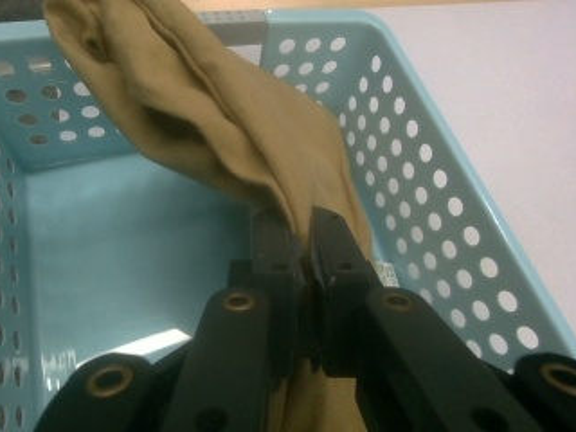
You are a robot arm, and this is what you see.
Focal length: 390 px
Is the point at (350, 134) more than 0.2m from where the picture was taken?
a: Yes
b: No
a
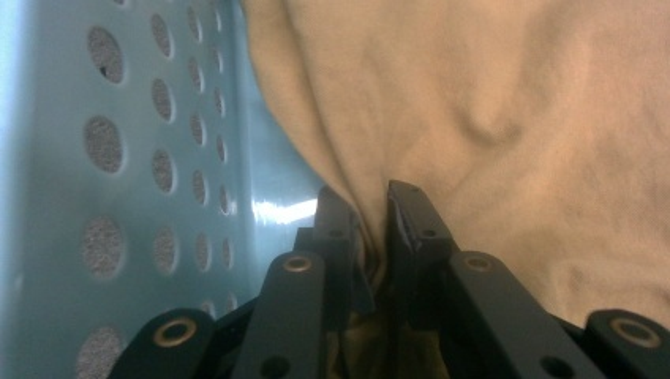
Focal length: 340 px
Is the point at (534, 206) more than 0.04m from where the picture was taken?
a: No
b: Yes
b
